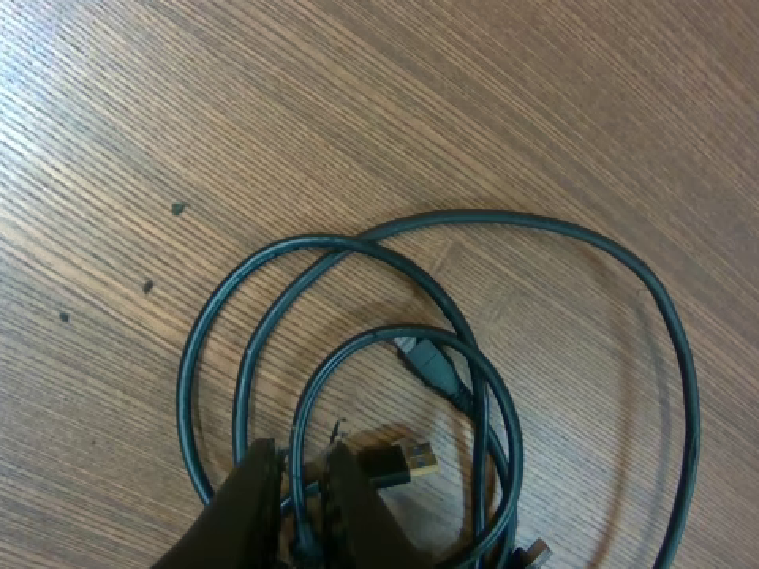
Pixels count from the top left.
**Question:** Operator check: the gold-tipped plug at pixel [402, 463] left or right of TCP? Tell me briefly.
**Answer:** Right, that's it.

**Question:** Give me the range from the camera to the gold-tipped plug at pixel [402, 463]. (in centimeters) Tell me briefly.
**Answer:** About 20.8 centimeters from the camera.

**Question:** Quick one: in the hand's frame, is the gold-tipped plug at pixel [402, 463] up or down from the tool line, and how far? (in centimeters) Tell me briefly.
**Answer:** The gripper should go 8.4 centimeters down.

